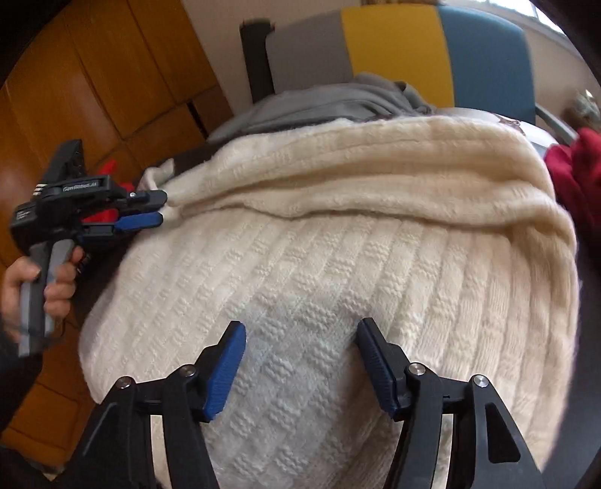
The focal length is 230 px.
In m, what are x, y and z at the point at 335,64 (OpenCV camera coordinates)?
(0.138, -0.786, 0.668)

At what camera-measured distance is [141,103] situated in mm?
775

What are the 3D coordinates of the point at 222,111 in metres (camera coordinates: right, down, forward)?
(-0.526, -0.989, 1.232)

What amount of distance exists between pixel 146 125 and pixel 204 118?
0.397m

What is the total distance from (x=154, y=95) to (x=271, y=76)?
65.8 cm

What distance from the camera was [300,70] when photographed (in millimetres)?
765

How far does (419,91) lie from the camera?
57.4 centimetres

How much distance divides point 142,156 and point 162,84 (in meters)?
0.500

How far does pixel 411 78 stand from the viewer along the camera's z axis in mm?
558

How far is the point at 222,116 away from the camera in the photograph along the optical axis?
4.069 ft

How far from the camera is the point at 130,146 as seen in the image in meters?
0.783

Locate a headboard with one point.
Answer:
(394, 45)

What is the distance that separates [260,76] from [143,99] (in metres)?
0.642

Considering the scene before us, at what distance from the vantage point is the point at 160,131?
2.968ft

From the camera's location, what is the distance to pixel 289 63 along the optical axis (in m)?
0.837
